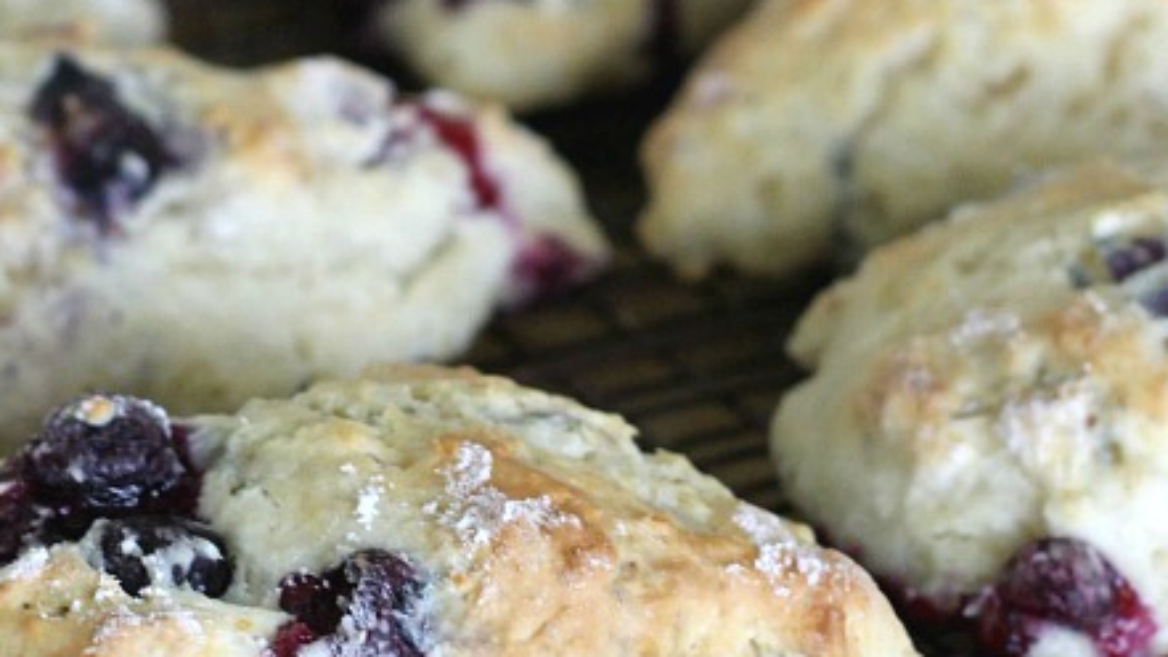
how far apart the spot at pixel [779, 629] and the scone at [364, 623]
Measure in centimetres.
3.6
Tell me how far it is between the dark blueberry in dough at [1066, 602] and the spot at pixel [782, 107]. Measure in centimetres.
9.4
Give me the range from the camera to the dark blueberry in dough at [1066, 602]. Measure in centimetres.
49.4
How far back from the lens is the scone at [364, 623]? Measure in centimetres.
46.4
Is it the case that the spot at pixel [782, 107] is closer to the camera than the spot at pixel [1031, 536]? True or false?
False
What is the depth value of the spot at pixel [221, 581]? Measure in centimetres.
47.2
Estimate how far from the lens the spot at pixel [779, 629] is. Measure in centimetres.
47.1
